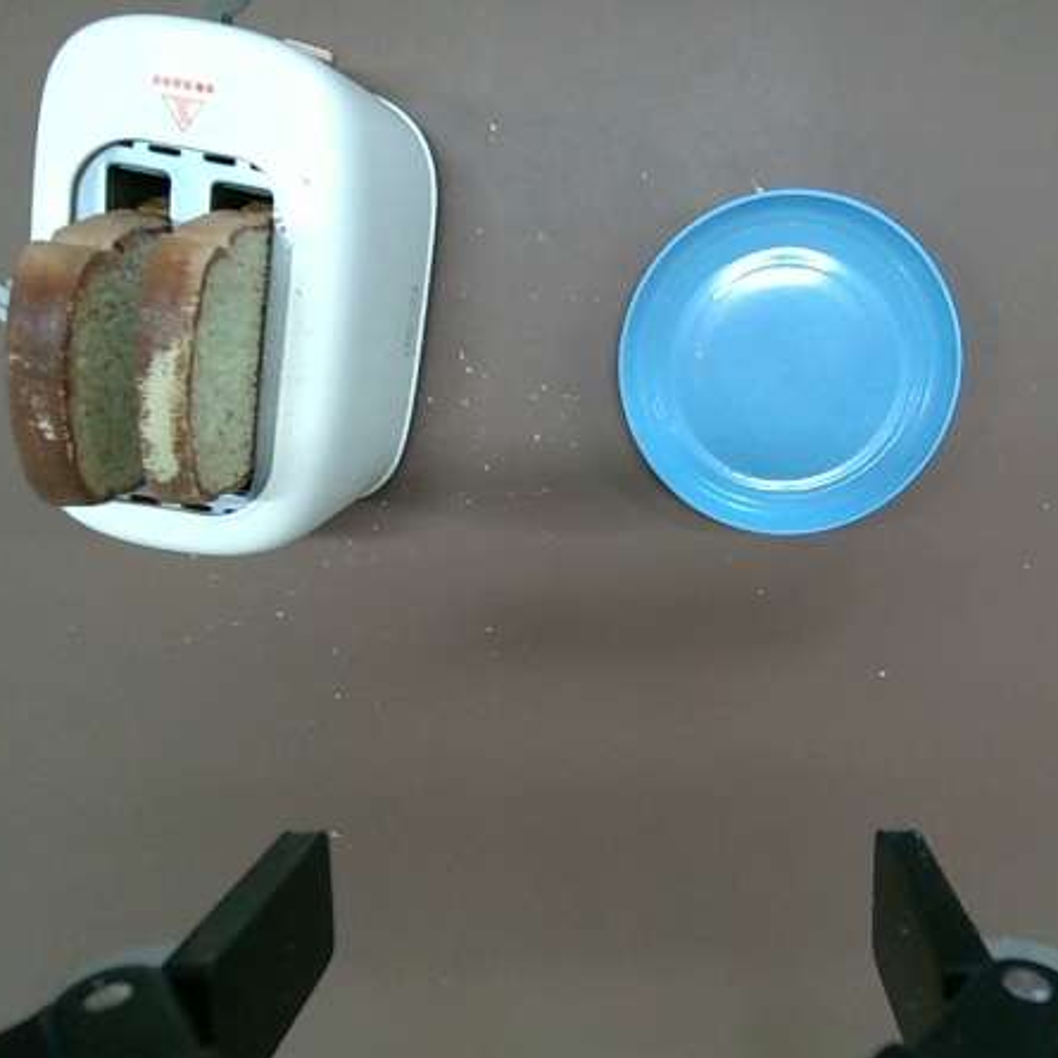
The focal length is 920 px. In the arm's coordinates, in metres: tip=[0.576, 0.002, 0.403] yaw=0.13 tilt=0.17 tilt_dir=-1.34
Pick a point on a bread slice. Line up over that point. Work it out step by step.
Bread slice: at (72, 312)
Going straight down, the gripper lands at: (633, 442)
Offset right in the image ≈ -0.186 m
Offset up in the image ≈ 0.090 m
Image right, in the arm's axes = (cos(yaw), sin(yaw)) = (cos(0.13), sin(0.13)) = (0.992, 0.130)
Image up, in the arm's axes = (-sin(yaw), cos(yaw)) = (-0.130, 0.992)
Move = offset right × image right + offset up × image up = -0.186 × (0.992, 0.130) + 0.090 × (-0.130, 0.992) = (-0.196, 0.065) m
Target = tip + move = (0.576, 0.002) + (-0.196, 0.065) = (0.380, 0.067) m
Distance to move = √((-0.196)² + 0.065²) = 0.206 m
Lined up before moving (within 0.02 m)? 0.206 ≥ 0.02, so no
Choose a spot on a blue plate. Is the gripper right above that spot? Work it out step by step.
Blue plate: at (790, 348)
Going straight down, the gripper lands at: (633, 442)
Offset right in the image ≈ 0.094 m
Offset up in the image ≈ 0.050 m
Image right, in the arm's axes = (cos(yaw), sin(yaw)) = (cos(0.13), sin(0.13)) = (0.992, 0.130)
Image up, in the arm's axes = (-sin(yaw), cos(yaw)) = (-0.130, 0.992)
Move = offset right × image right + offset up × image up = 0.094 × (0.992, 0.130) + 0.050 × (-0.130, 0.992) = (0.087, 0.062) m
Target = tip + move = (0.576, 0.002) + (0.087, 0.062) = (0.663, 0.064) m
Distance to move = √(0.087² + 0.062²) = 0.107 m
Lined up (within 0.02 m)? 0.107 ≥ 0.02, so no
